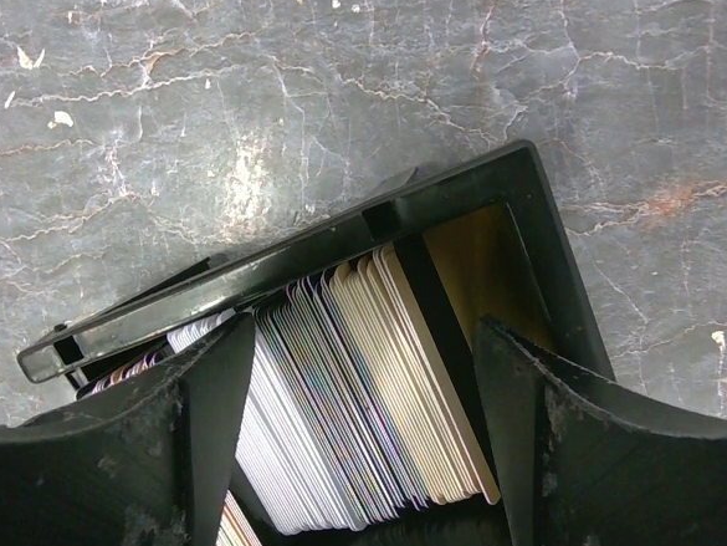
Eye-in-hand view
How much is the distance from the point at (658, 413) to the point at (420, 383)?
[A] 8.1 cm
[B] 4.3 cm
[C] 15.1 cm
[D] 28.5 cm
A
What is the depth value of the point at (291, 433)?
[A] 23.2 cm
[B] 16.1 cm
B
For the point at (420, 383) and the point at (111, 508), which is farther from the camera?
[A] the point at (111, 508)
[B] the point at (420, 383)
B
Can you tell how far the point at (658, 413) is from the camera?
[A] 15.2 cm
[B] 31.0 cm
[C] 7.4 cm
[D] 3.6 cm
C
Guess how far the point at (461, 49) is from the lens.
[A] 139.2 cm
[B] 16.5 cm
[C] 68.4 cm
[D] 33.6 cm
B
